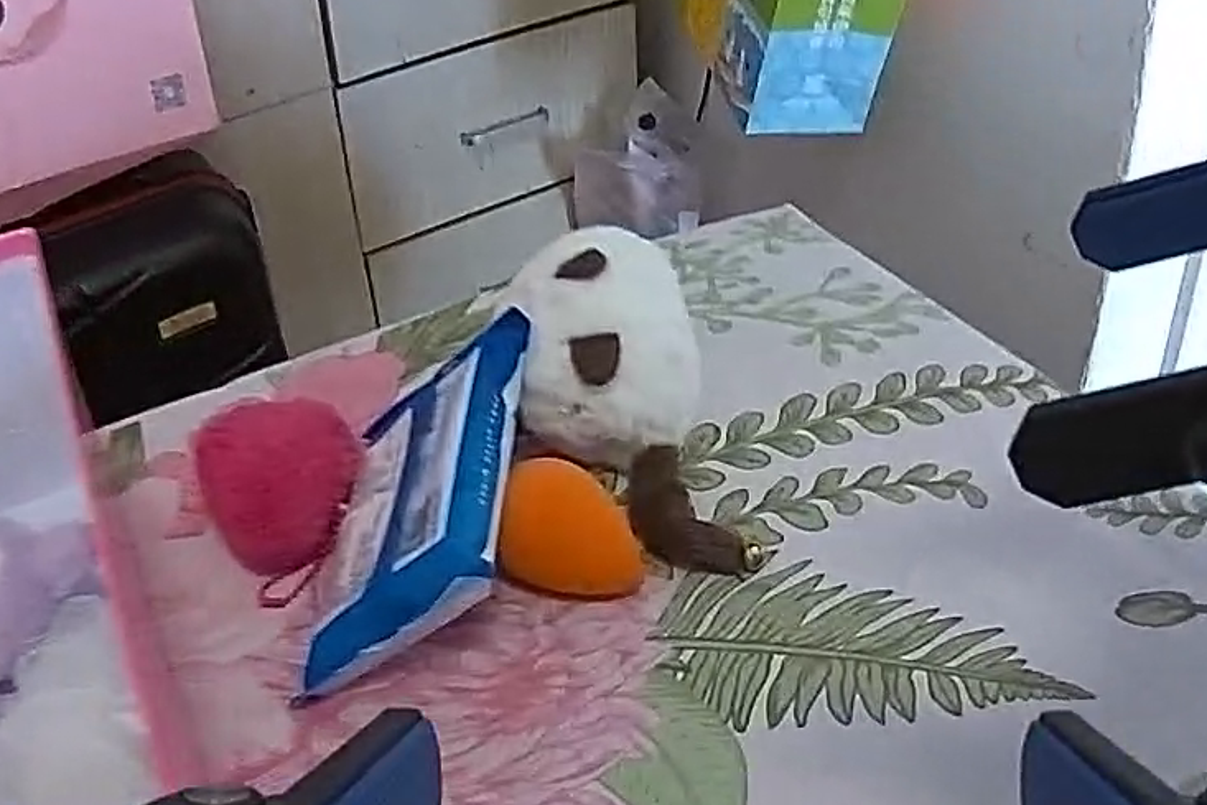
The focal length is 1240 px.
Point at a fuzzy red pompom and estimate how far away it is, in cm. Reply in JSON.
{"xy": [274, 476], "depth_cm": 38.7}
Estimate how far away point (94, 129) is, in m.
0.80
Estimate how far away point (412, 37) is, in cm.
110.3
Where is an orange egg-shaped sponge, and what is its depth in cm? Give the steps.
Location: (567, 550)
Edge pixels: (564, 600), (589, 471)
Span in the image = sqrt((589 - 564)^2 + (600 - 471)^2) = 131 px
True span: about 4.1 cm
Depth = focal length * true span / span in the image = 1240 * 4.1 / 131 = 38.8 cm
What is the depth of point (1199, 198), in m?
0.23
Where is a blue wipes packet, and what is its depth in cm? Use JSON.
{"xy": [422, 501], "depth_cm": 35.8}
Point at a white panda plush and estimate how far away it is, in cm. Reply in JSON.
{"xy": [611, 353], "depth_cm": 40.3}
